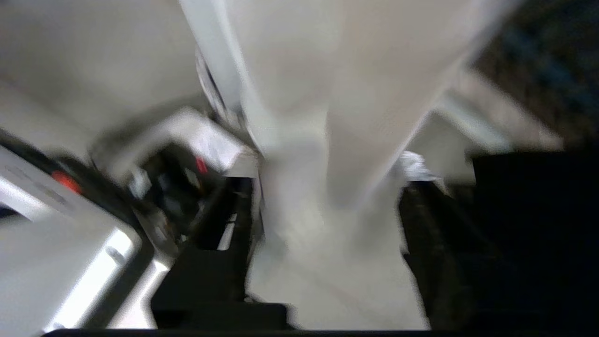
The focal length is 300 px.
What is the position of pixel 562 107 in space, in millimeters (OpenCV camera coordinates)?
(823, -189, 951)

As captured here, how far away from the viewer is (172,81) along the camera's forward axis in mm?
1168

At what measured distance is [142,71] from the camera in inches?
46.07

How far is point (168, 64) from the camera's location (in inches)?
45.96

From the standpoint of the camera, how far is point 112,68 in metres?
1.169

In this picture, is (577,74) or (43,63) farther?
(43,63)

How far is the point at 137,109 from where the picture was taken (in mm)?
1175

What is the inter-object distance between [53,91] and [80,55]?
174 millimetres

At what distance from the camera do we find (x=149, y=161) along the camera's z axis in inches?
36.04

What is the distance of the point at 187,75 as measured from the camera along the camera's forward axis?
1158 mm

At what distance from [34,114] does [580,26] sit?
5.759 ft

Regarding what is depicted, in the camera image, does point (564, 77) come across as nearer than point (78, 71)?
Yes

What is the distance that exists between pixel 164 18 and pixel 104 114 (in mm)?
438

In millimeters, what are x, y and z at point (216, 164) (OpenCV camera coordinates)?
(-249, -10, 899)

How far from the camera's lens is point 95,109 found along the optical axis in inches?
46.25

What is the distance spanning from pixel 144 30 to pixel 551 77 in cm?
139.3

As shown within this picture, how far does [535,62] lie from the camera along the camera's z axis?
2.896 feet

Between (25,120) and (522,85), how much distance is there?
176.0 cm

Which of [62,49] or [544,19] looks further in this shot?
[62,49]

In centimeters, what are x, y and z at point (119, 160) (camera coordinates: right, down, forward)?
(-54.5, -2.1, 91.2)

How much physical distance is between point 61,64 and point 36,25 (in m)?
0.163
